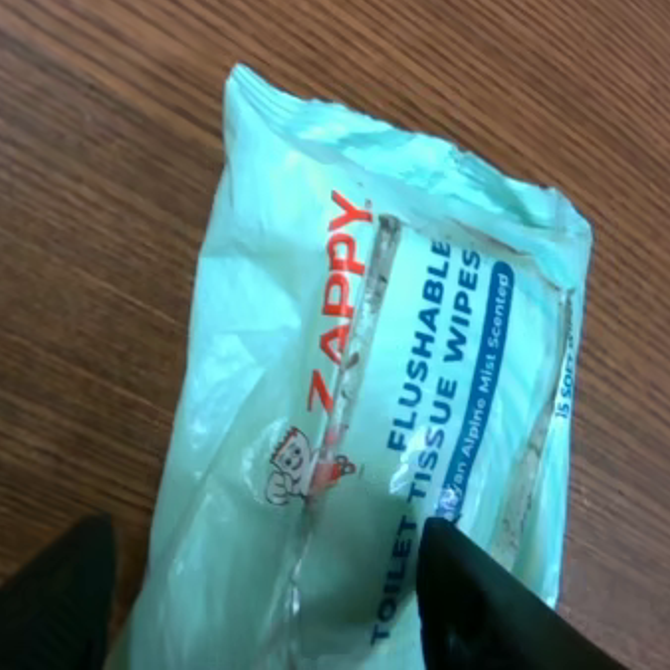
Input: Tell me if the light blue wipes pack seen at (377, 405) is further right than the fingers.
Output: yes
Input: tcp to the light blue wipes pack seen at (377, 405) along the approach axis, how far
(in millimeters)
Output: 7 millimeters
